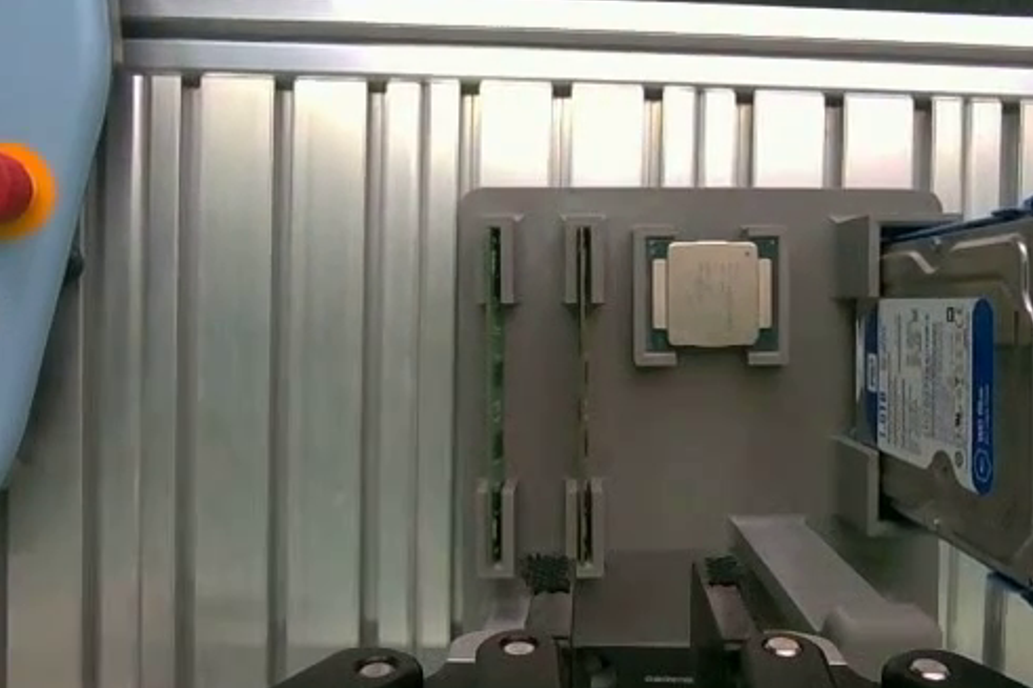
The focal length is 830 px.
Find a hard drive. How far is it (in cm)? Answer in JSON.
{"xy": [1006, 327], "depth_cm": 23.3}
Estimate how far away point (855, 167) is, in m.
0.364
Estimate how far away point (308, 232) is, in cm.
35.6
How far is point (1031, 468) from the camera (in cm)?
22.0
